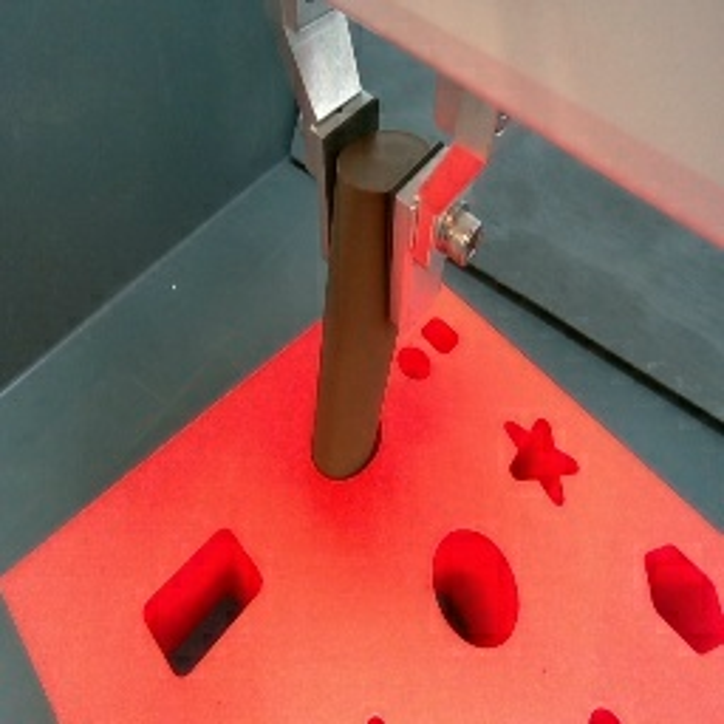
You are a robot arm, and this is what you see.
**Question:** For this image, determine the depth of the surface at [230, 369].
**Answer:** Estimated at 26.8 cm.

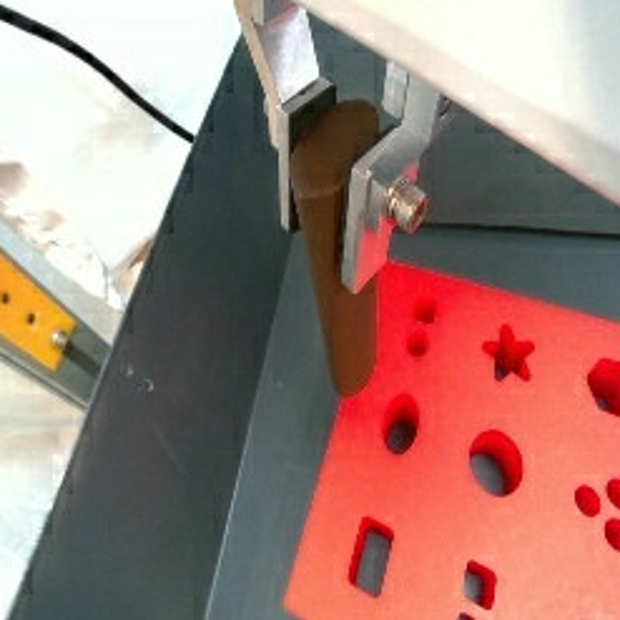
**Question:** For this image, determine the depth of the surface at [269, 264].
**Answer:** Estimated at 42.2 cm.

